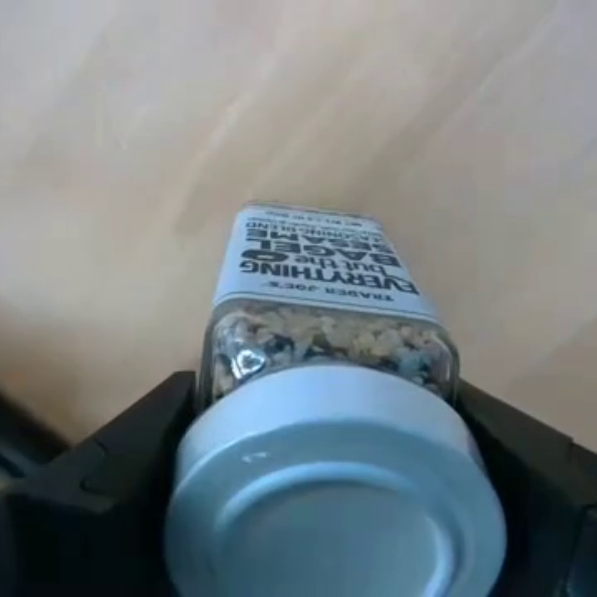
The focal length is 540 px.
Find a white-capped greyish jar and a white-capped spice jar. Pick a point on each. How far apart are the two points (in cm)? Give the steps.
White-capped greyish jar: at (335, 503), depth ~ 6.6 cm
White-capped spice jar: at (322, 304), depth ~ 8.9 cm
Difference in the image plane ~ 2.4 cm
Depth difference = 8.9 - 6.6 = 2.3 cm
Straight-line distance = sqrt(difference in the image plane**2 + depth difference**2) = sqrt(2.4**2 + 2.3**2) = 3.3 cm
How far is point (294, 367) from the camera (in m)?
0.074
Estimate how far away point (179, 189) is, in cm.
18.8
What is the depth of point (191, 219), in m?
0.191
